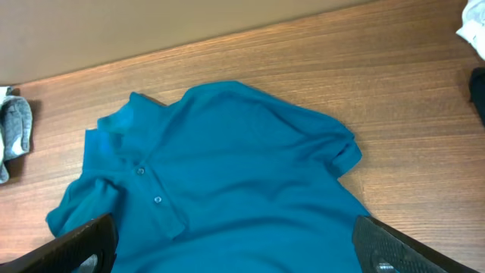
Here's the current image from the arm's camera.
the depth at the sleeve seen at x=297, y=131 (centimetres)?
37.5 centimetres.
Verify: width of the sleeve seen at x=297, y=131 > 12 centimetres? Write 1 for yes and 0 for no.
0
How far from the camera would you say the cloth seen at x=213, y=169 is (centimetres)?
40.1 centimetres.
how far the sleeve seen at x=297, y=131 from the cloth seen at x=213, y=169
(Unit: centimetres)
14.7 centimetres.
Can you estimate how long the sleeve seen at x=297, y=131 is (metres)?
0.173 metres.
